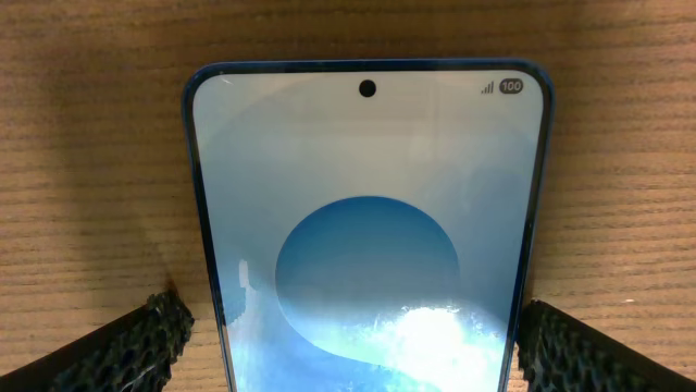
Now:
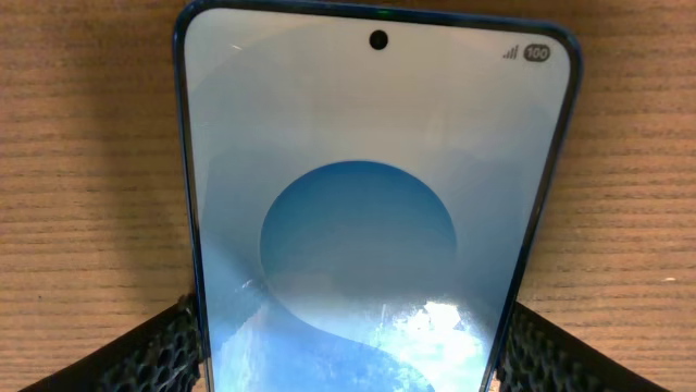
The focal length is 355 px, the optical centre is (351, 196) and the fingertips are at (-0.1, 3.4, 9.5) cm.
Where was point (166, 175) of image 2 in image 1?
[145, 201]
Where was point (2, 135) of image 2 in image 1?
out of view
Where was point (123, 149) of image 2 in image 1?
[97, 183]
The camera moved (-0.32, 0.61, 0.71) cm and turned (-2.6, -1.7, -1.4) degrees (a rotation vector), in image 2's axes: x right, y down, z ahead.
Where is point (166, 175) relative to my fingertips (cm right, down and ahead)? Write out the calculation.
In image 1: (145, 201)
Lens distortion: small
Corrected for the turn = (145, 201) rotated by (2.6, 1.7, 1.4) degrees = (159, 180)
Disparity in x = 159 - 166 = -7 px, too small to triangulate
Depth ≈ 8.2 cm
Right of the camera = (x - centre x) * depth / focal length = (166 - 351) * 8.2 / 355 = -4.3 cm
Down from the camera = (y - centre y) * depth / focal length = (175 - 196) * 8.2 / 355 = -0.5 cm
From the fingertips = (right, down, depth) - fingertips = (-4.3, -0.5, 8.2) - (-0.1, 3.4, 9.5) = (-4.2, -3.9, -1.3) cm
Would closing now pinch that exact spot? no
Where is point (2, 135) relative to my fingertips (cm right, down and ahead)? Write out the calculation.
In image 1: out of view, so can't triangulate
Depth ≈ 7.9 cm
Right of the camera ≈ -7.9 cm
Down from the camera ≈ -1.4 cm
From the fingertips = (right, down, depth) - fingertips = (-7.9, -1.4, 7.9) - (-0.1, 3.4, 9.5) = (-7.8, -4.8, -1.6) cm
Would closing now pinch that exact spot? no
